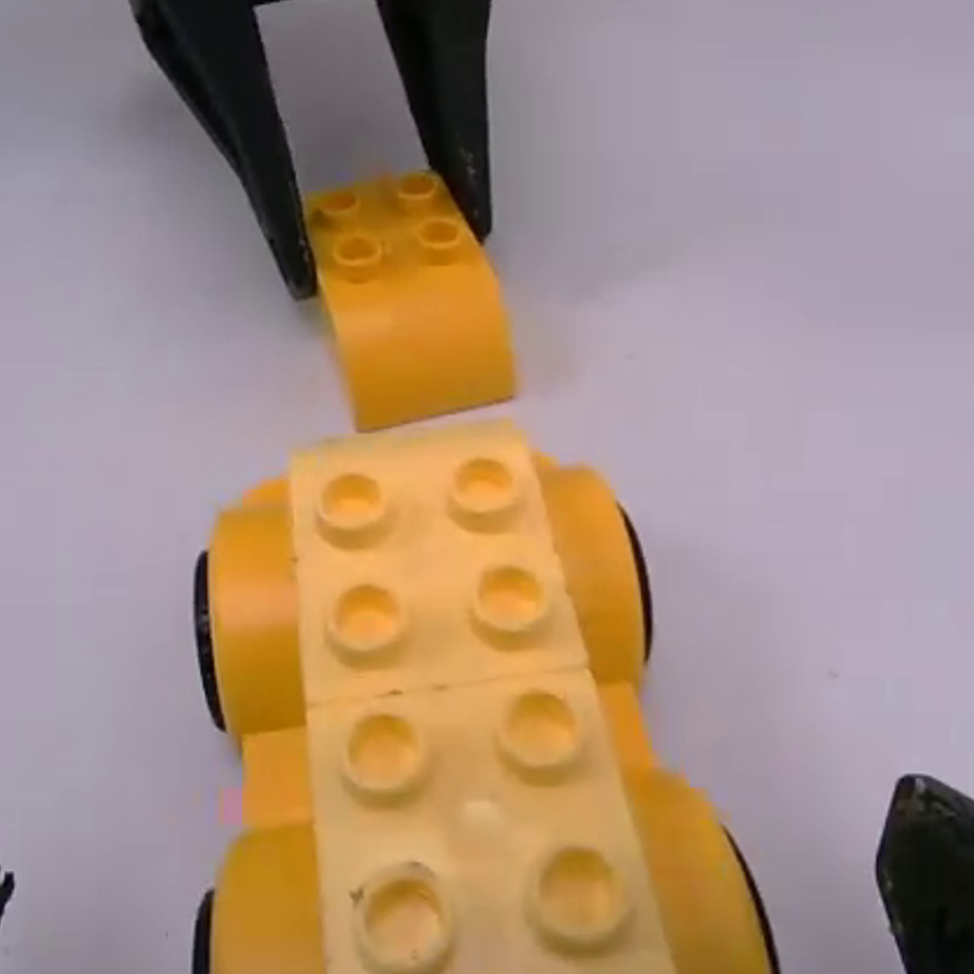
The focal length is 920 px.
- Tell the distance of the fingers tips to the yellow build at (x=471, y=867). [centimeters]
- 0.8cm
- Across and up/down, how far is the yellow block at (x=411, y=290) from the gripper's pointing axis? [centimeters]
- left by 0.5cm, up by 3.3cm
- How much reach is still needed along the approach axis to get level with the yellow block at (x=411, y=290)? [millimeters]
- 101mm
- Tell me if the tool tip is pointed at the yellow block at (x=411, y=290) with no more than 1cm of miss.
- nope
